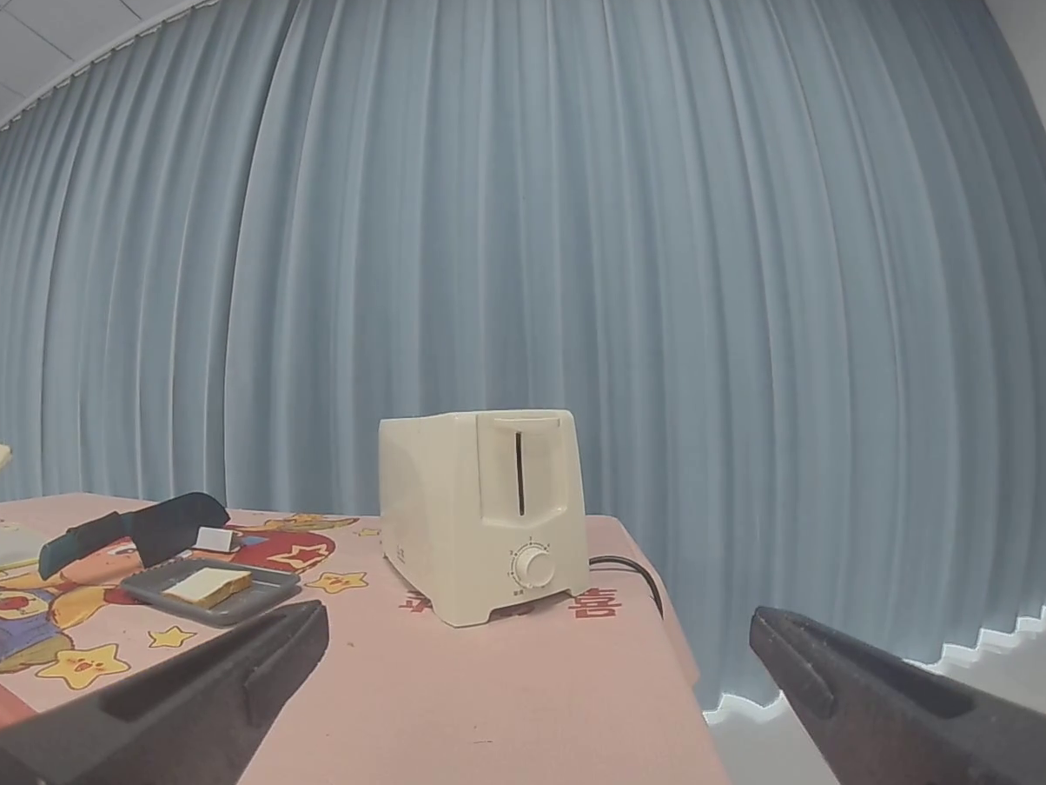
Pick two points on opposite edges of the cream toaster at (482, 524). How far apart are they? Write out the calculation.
Real size ≈ 15.4 cm
Opposite edges: (474, 412), (490, 615)
Size in pixels = √((490 − 474)² + (615 − 412)²) = 204 px
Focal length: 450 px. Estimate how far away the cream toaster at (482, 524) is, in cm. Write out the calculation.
Distance = focal length × real size ÷ size in pixels = 450 × 15.4 ÷ 204 = 34.0 cm
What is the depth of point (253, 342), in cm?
124.7
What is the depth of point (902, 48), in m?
1.137
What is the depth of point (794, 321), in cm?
115.8
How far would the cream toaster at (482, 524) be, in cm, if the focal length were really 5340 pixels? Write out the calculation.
Distance = focal length × real size ÷ size in pixels = 5340 × 15.4 ÷ 204 = 403.1 cm
